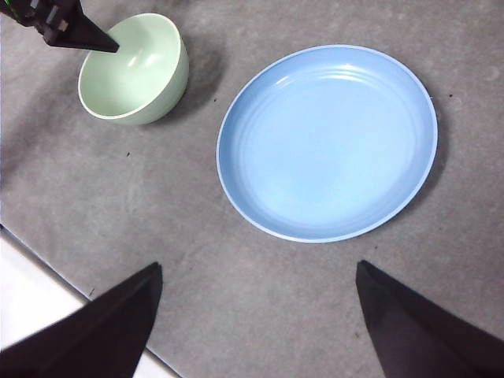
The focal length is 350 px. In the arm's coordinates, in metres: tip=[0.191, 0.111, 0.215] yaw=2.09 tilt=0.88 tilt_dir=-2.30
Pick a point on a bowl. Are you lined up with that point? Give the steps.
Bowl: pixel (134, 70)
Where the gripper would land if it went straight down: (342, 322)
Error right in the picture: about -0.227 m
Error up in the picture: about 0.302 m
Picture right, in the arm's axes = (cos(yaw), sin(yaw)) = (cos(2.09), sin(2.09)) = (-0.496, 0.868)
Picture up, in the arm's axes = (-sin(yaw), cos(yaw)) = (-0.868, -0.496)
Move = error right * picture right + error up * picture up = -0.227 * (-0.496, 0.868) + 0.302 * (-0.868, -0.496) = (-0.150, -0.347) m
Goal = tip + move = (0.191, 0.111) + (-0.150, -0.347) = (0.041, -0.236) m
Length of the move = sqrt((-0.150)^2 + (-0.347)^2) = 0.378 m
Lined up (within 0.02 m)? 0.378 >= 0.02, so no
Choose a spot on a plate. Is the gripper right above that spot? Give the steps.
Plate: pixel (327, 142)
Where the gripper would land if it went straight down: (342, 322)
Error right in the picture: about 0.003 m
Error up in the picture: about 0.163 m
Picture right, in the arm's axes = (cos(yaw), sin(yaw)) = (cos(2.09), sin(2.09)) = (-0.496, 0.868)
Picture up, in the arm's axes = (-sin(yaw), cos(yaw)) = (-0.868, -0.496)
Move = error right * picture right + error up * picture up = 0.003 * (-0.496, 0.868) + 0.163 * (-0.868, -0.496) = (-0.143, -0.078) m
Goal = tip + move = (0.191, 0.111) + (-0.143, -0.078) = (0.048, 0.033) m
Length of the move = sqrt((-0.143)^2 + (-0.078)^2) = 0.163 m
Lined up (within 0.02 m)? 0.163 >= 0.02, so no
